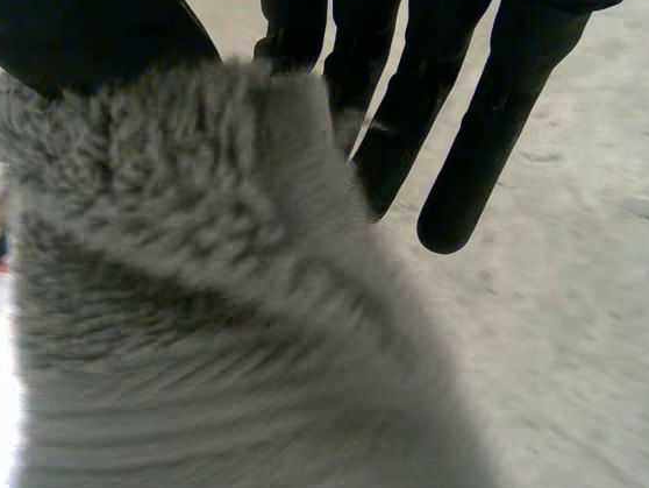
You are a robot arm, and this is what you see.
Ranking the spot at <590, 353> and the spot at <0, 429> by distance from the camera, which comes out farther?
(1) the spot at <590, 353>
(2) the spot at <0, 429>
Answer:
1
What's the distance from my viewpoint to the spot at <542, 184>?
(1) 15.5 centimeters
(2) 8.0 centimeters
(3) 30.1 centimeters
(4) 58.4 centimeters
Answer:
4
Need to know the nearer one: the spot at <243, 12> or the spot at <608, 52>.
(1) the spot at <608, 52>
(2) the spot at <243, 12>
Answer:
1
Tell me the distance between the camera and the spot at <567, 432>.
(1) 113.4 centimeters
(2) 53.8 centimeters
Answer:
2
How far is it from the spot at <567, 432> over to the spot at <0, 429>?
(1) 251.8 centimeters
(2) 520.1 centimeters
(3) 121.9 centimeters
(4) 59.0 centimeters
Answer:
4
Tell me the distance from the viewpoint to the spot at <543, 469>.
(1) 53.9 centimeters
(2) 118.4 centimeters
Answer:
1
